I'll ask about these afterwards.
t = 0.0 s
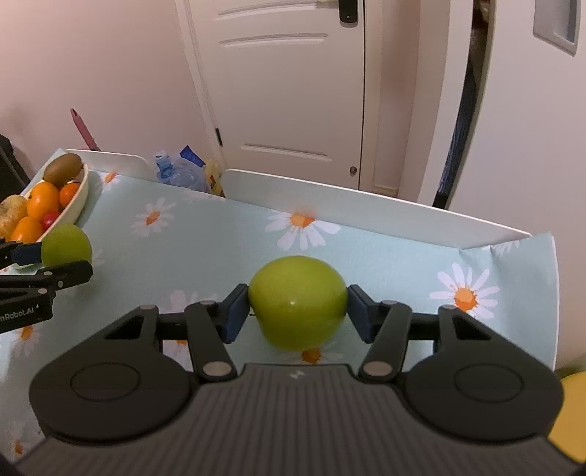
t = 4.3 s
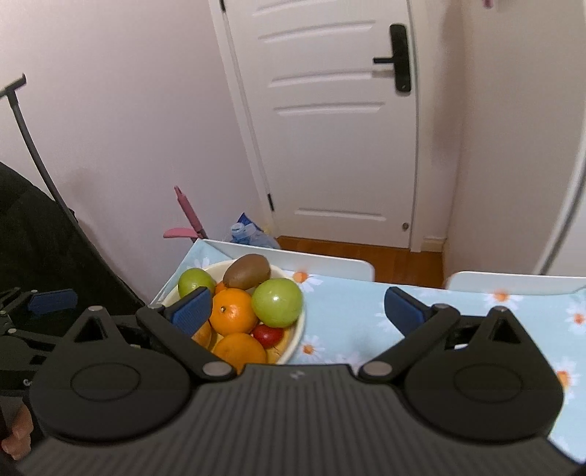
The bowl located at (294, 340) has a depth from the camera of 27.0 centimeters.
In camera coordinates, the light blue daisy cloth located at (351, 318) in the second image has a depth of 31.5 centimeters.
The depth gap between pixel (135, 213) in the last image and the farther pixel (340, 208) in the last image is 60.9 centimeters.
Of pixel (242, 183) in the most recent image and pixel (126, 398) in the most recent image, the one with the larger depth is pixel (242, 183) in the most recent image.
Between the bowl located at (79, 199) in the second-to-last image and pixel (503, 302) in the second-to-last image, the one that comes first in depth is pixel (503, 302) in the second-to-last image.
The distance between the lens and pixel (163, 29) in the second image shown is 71.2 centimeters.
